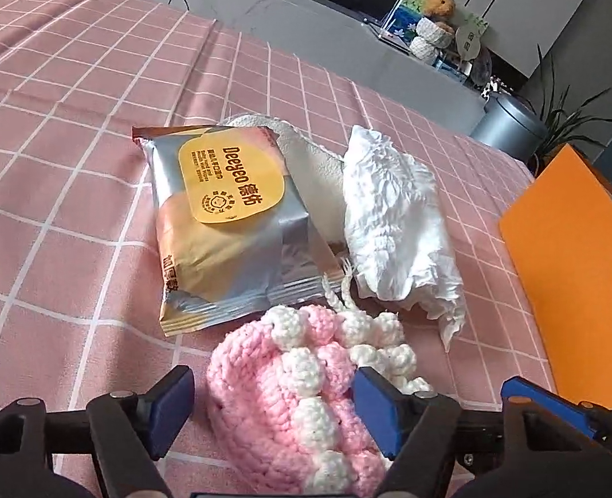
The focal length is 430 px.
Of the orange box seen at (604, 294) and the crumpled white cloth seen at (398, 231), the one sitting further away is the orange box.
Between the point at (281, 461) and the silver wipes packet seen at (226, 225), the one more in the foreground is the point at (281, 461).
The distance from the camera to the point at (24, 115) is 222 millimeters.
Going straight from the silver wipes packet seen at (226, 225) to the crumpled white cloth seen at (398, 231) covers 90 millimeters.
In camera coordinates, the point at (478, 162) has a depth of 545 millimeters.
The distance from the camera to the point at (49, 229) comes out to 179 millimeters.
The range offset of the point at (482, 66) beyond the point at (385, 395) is 1526 millimeters.
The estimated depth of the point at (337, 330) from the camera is 162 millimeters.
